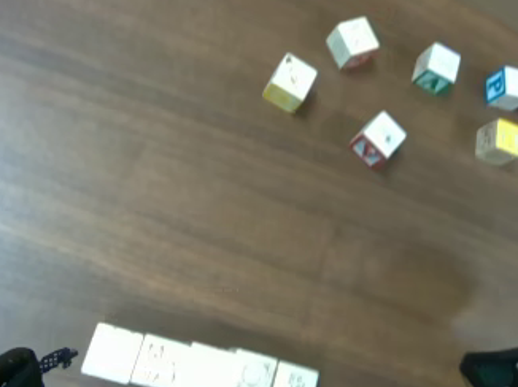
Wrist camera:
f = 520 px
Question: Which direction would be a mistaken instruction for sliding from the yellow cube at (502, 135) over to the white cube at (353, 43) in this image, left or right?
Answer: right

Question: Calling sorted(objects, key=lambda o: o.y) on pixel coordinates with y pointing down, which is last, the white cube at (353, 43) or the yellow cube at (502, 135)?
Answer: the yellow cube

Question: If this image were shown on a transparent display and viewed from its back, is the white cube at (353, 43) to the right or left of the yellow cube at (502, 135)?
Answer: right

